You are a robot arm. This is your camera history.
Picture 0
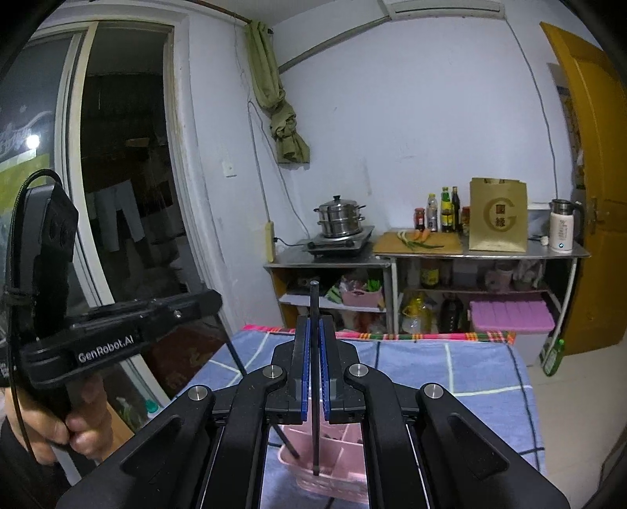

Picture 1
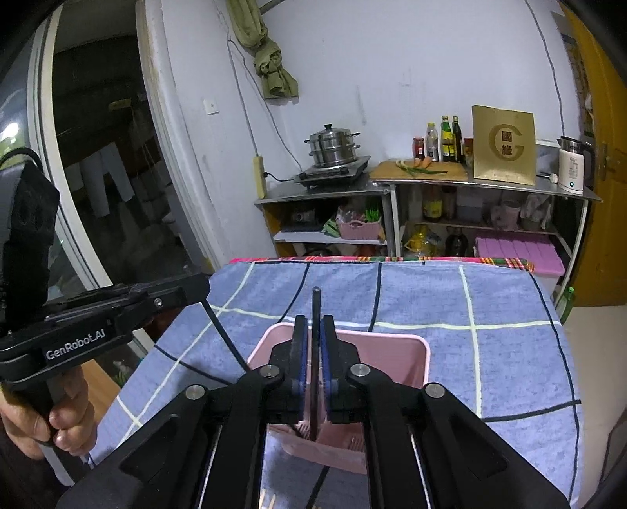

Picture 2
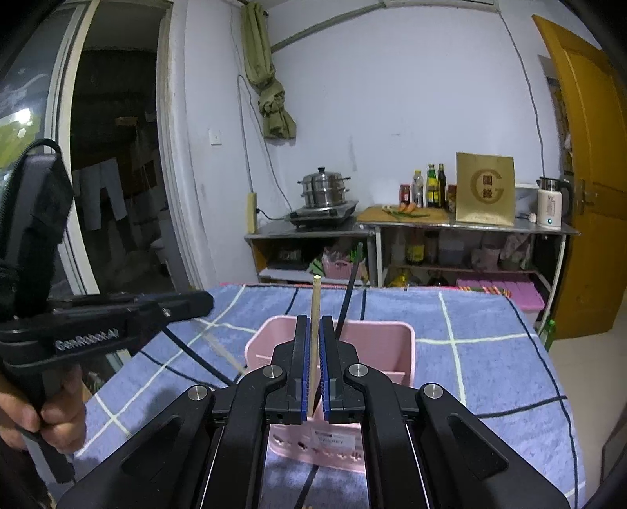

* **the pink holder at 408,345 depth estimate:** 191 mm
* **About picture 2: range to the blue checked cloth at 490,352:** 286 mm
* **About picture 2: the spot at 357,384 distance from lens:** 72 mm
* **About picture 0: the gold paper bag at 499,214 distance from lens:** 785 mm
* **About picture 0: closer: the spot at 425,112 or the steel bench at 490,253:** The steel bench at 490,253
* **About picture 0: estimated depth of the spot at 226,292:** 1261 mm
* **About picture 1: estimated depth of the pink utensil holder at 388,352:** 191 mm
